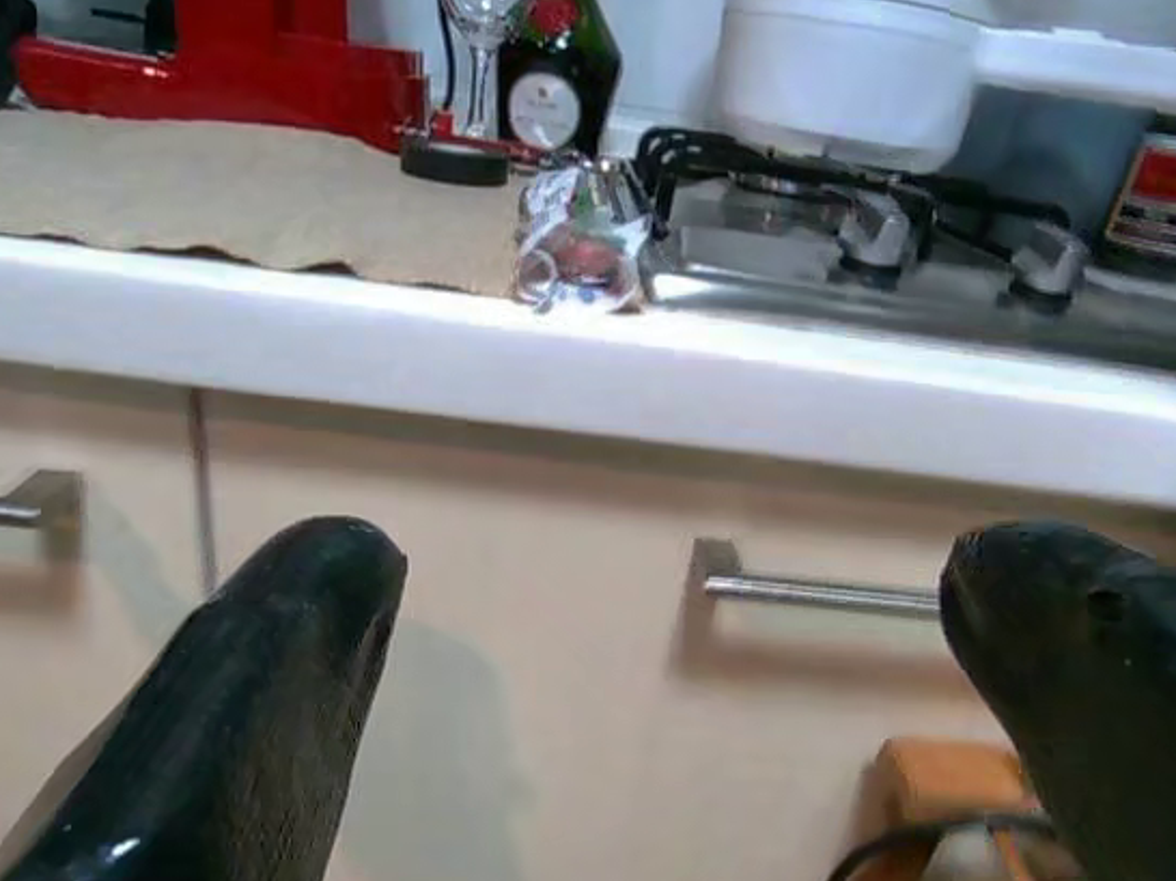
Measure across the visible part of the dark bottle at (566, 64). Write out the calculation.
Physical span: about 8.9 cm
Opposite edges: (501, 54), (618, 73)
Span in pixels = sqrt((618 - 501)^2 + (73 - 54)^2) = 119 px
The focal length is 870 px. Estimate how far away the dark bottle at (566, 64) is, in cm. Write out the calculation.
Distance from the camera = focal length * physical span / span in pixels = 870 * 8.9 / 119 = 65.1 cm
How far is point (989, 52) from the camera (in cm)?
54.3
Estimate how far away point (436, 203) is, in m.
0.439
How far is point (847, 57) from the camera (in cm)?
53.8
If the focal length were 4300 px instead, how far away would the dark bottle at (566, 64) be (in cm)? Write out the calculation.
Distance from the camera = focal length * physical span / span in pixels = 4300 * 8.9 / 119 = 321.6 cm
